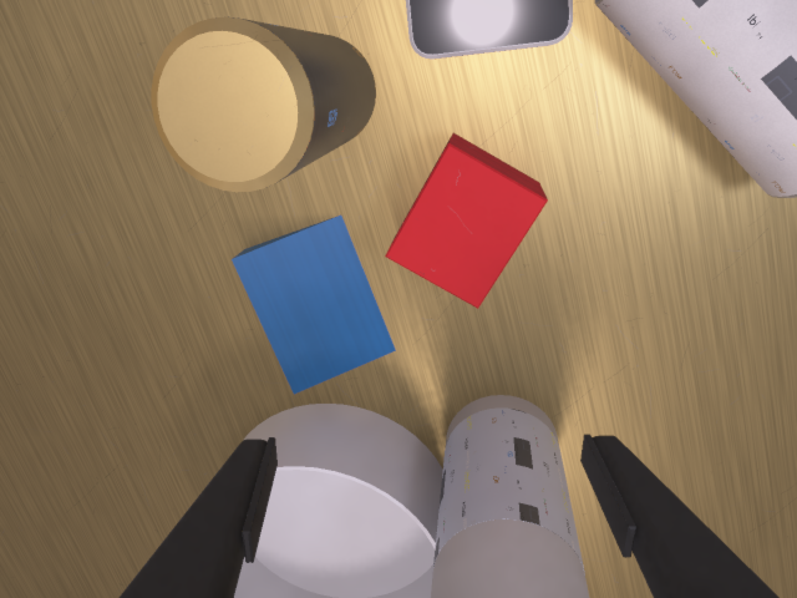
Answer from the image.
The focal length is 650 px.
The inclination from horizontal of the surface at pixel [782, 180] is 60°.
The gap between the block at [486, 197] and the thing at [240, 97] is 0.039 m.
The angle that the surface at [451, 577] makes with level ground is 63°.
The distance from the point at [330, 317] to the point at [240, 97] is 0.175 m.
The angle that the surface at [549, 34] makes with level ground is 2°.
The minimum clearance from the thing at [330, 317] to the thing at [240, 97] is 0.037 m.
